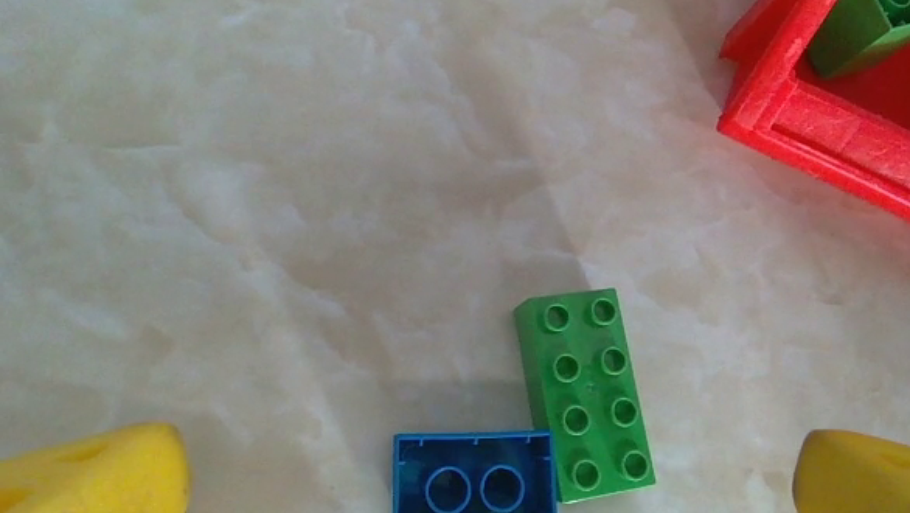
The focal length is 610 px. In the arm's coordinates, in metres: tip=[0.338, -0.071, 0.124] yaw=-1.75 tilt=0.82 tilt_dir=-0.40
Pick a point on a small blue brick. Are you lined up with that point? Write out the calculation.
Small blue brick: pixel (474, 490)
Where the gripper would land if lowered straight down: (418, 455)
Gap right in the image: about 0.017 m
Gap up in the image: about -0.010 m
Image right, in the arm's axes = (cos(yaw), sin(yaw)) = (cos(-1.75), sin(-1.75)) = (-0.178, -0.984)
Image up, in the arm's axes = (-sin(yaw), cos(yaw)) = (0.984, -0.178)
Move = gap right * image right + gap up * image up = 0.017 * (-0.178, -0.984) + (-0.010) * (0.984, -0.178) = (-0.013, -0.015) m
Target = tip + move = (0.338, -0.071) + (-0.013, -0.015) = (0.325, -0.086) m
Length of the move = sqrt((-0.013)^2 + (-0.015)^2) = 0.01985 m
Lined up (within 0.02 m)? 0.01985 < 0.02, so yes
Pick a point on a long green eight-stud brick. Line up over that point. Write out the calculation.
Long green eight-stud brick: pixel (584, 395)
Where the gripper would land if lowered straight down: (418, 455)
Gap right in the image: about 0.052 m
Gap up in the image: about 0.017 m
Image right, in the arm's axes = (cos(yaw), sin(yaw)) = (cos(-1.75), sin(-1.75)) = (-0.178, -0.984)
Image up, in the arm's axes = (-sin(yaw), cos(yaw)) = (0.984, -0.178)
Move = gap right * image right + gap up * image up = 0.052 * (-0.178, -0.984) + 0.017 * (0.984, -0.178) = (0.007, -0.054) m
Target = tip + move = (0.338, -0.071) + (0.007, -0.054) = (0.345, -0.125) m
Length of the move = sqrt(0.007^2 + (-0.054)^2) = 0.054 m
Lined up before moving (within 0.02 m)? 0.054 >= 0.02, so no
